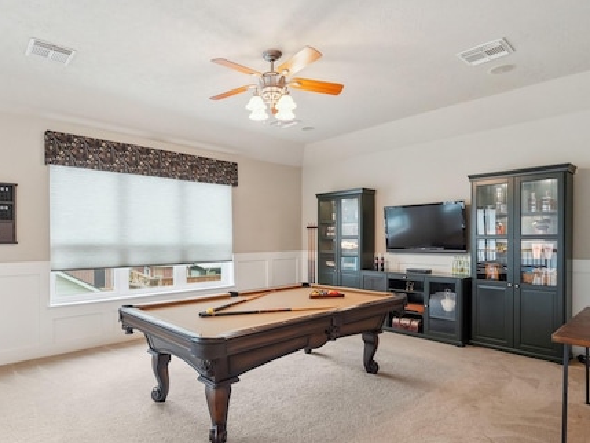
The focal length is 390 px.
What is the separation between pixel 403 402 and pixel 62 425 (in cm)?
265

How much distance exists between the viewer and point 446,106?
505 cm

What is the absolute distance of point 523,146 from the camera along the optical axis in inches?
203

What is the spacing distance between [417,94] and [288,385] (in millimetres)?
3390

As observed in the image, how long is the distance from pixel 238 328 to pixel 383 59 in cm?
269

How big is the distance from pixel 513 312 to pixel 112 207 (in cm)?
492

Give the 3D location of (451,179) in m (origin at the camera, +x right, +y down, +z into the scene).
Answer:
(2.07, -0.56, 5.68)

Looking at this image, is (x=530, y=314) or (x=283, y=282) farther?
(x=283, y=282)

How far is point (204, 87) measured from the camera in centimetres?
399

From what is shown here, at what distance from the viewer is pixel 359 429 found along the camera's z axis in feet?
9.08

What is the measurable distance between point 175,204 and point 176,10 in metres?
3.07

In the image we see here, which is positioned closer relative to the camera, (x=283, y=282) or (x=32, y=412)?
(x=32, y=412)

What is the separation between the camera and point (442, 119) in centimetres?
531

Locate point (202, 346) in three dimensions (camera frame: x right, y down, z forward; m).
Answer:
(-0.54, 0.72, 2.15)

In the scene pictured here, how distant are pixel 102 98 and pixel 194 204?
6.56 ft

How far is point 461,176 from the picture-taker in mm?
5591

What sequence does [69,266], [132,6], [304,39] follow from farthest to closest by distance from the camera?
1. [69,266]
2. [304,39]
3. [132,6]

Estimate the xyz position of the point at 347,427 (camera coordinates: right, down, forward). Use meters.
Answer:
(0.35, 1.48, 2.80)

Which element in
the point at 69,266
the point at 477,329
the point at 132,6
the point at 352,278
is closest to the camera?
the point at 132,6

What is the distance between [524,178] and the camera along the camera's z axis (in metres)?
4.77

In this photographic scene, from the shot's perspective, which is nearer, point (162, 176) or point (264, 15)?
point (264, 15)

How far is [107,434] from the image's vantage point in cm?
247

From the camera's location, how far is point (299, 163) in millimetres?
7133
